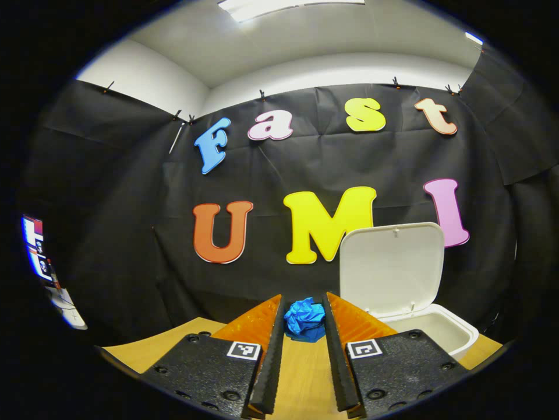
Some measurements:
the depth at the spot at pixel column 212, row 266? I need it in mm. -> 683
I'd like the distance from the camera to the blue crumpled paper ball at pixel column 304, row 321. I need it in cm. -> 10.4
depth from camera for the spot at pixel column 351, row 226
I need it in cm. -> 57.6
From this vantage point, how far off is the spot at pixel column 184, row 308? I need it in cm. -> 68.5
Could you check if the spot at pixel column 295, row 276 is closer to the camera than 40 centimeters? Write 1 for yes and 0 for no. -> 0
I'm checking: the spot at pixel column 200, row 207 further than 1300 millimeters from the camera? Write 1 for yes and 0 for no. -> 0
